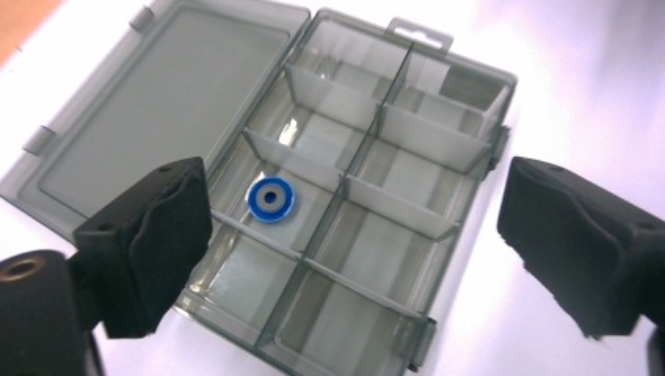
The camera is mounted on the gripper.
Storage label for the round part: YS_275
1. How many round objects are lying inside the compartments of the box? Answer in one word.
One
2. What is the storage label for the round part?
YS_275
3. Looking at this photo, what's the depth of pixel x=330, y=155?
23.1 centimeters
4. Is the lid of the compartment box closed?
No, the lid is open.
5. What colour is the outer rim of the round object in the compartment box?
Blue
